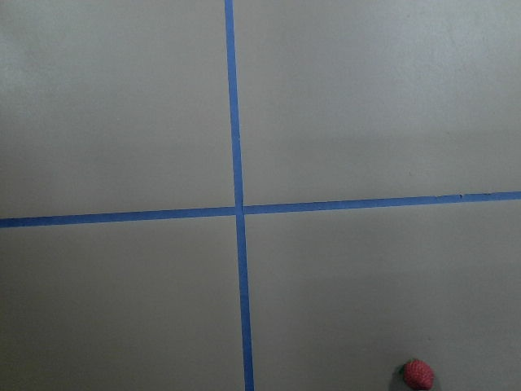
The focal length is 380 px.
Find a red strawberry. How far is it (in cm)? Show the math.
Pixel: (418, 375)
Opposite edges: (403, 375), (433, 375)
Span in pixels = 433 - 403 = 30 px
True span ~ 3.0 cm
Depth = focal length * true span / span in pixels = 380 * 3.0 / 30 = 38.0 cm
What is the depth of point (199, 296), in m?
0.421
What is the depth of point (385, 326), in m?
0.428
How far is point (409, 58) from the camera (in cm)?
46.9
